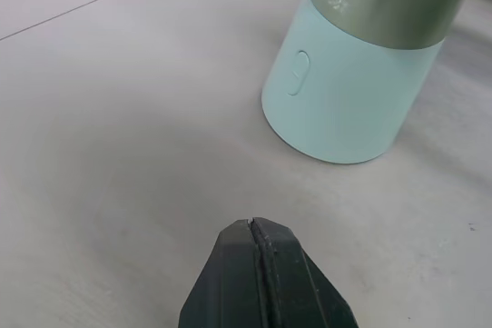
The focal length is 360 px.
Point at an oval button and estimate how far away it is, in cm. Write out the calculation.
Pixel: (300, 65)
Edges: (296, 94), (303, 51)
Span in the image = √((303 − 296)² + (94 − 51)²) = 44 px
Physical span ≈ 2.0 cm
Depth = focal length × physical span ÷ span in the image = 360 × 2.0 ÷ 44 = 16.4 cm
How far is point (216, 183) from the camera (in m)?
0.172
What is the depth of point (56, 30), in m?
0.232
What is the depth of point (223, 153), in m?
0.185
